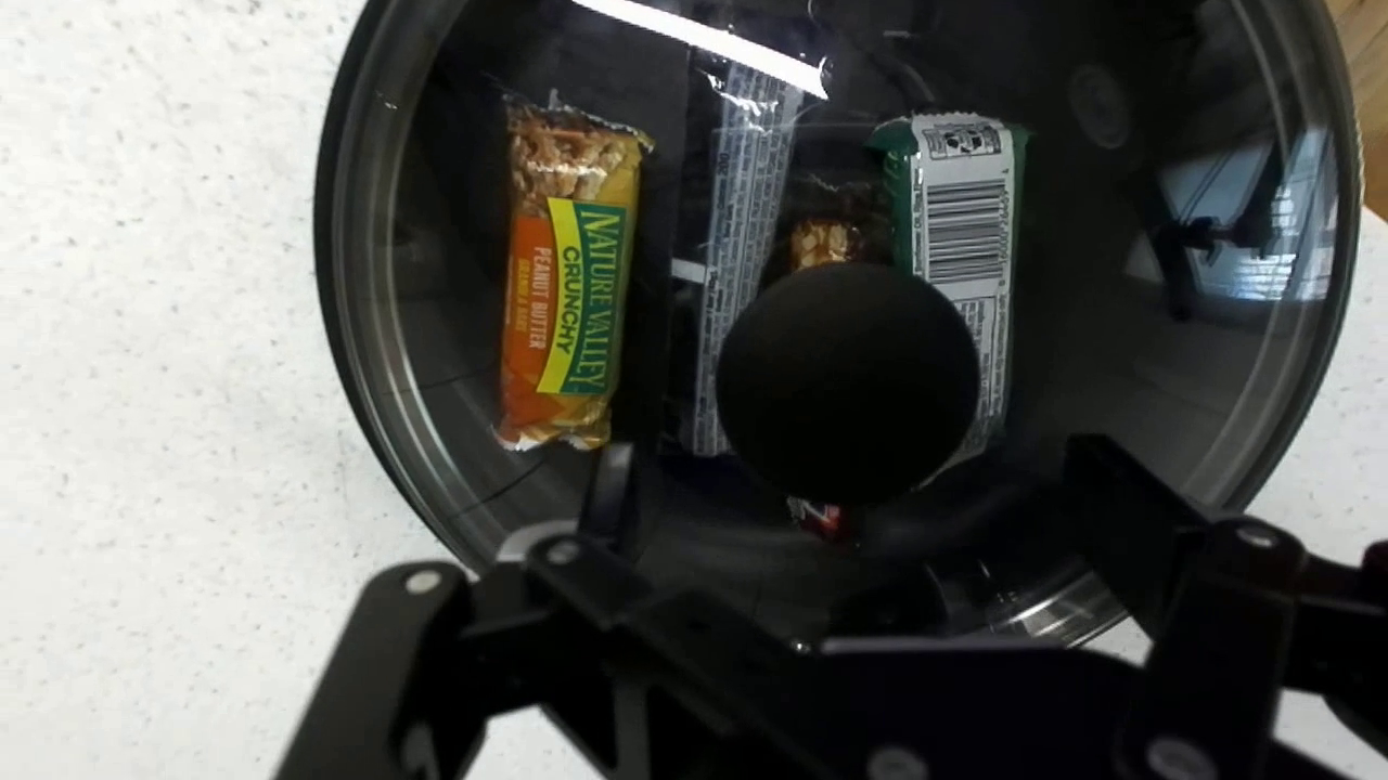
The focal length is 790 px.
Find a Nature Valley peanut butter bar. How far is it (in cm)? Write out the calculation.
Position in the image: (576, 155)
Edges: (568, 441), (579, 111)
Apparent size = sqrt((579 - 568)^2 + (441 - 111)^2) = 330 px
Actual size ≈ 11.3 cm
Depth = focal length * actual size / apparent size = 790 * 11.3 / 330 = 27.1 cm
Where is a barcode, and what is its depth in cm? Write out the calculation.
Position in the image: (966, 207)
Edges: (966, 182), (966, 281)
Apparent size = 281 - 182 = 99 px
Actual size ≈ 3.2 cm
Depth = focal length * actual size / apparent size = 790 * 3.2 / 99 = 25.5 cm
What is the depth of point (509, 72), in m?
0.252
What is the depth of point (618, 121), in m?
0.258
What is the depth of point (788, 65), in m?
0.249
